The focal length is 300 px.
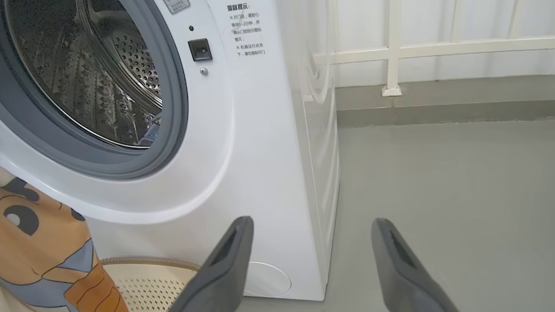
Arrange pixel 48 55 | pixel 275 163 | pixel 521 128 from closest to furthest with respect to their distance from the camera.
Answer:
pixel 275 163 → pixel 48 55 → pixel 521 128

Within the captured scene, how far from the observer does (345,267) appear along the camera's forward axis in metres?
0.575

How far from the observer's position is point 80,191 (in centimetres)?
50.5

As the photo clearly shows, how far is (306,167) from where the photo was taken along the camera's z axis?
372 mm

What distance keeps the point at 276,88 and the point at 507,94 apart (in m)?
0.991

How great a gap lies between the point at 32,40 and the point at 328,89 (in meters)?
0.502

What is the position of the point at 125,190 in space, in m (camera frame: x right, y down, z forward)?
(-0.234, 0.055, 0.481)

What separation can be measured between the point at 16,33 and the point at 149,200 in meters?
0.317

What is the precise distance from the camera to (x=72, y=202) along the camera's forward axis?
51.1 cm

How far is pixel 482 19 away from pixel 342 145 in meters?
0.600

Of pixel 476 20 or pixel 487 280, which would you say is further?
pixel 476 20

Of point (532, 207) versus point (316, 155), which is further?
point (532, 207)

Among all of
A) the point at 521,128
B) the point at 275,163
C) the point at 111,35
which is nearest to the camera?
the point at 275,163

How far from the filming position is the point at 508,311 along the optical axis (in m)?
0.430

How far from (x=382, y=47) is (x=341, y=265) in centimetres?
75.5

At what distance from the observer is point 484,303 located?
0.451 meters

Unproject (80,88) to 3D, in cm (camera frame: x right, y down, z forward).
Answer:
(-37.2, -12.6, 60.2)

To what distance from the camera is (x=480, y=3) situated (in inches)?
35.20

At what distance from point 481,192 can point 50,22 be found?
96.6 centimetres

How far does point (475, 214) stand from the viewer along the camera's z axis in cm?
61.4

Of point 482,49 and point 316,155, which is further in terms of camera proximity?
point 482,49

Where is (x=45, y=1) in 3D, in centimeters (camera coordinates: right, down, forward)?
(-41.8, -27.9, 57.7)

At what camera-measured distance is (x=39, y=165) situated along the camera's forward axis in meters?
0.494
